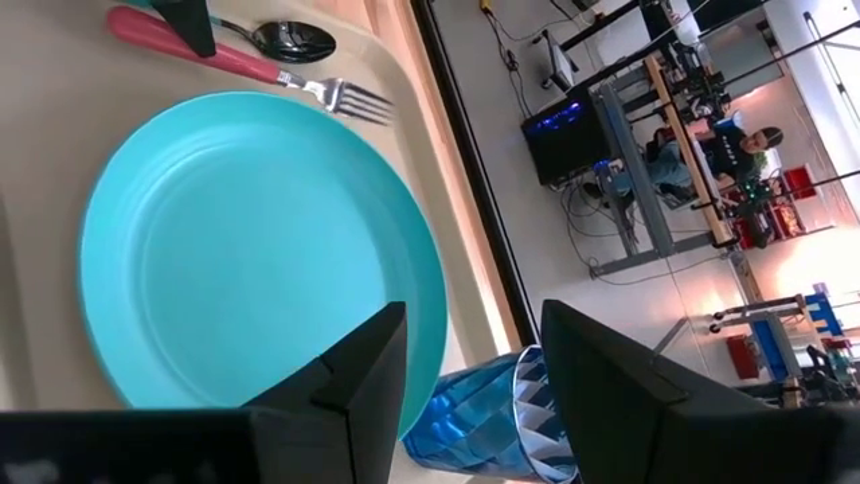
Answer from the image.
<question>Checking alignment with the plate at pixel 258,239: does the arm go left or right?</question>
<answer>left</answer>
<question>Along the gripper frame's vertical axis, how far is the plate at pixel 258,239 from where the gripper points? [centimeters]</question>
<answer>It's 4 cm down in the gripper's frame.</answer>
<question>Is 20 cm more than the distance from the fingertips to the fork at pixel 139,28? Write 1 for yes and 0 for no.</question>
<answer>0</answer>
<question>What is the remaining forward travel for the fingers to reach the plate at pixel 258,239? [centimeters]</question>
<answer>17 cm from the fingertips.</answer>
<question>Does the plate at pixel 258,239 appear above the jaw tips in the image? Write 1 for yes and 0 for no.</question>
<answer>1.</answer>
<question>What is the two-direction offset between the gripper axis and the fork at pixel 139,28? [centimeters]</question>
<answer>You'd move 19 cm left and 8 cm up.</answer>
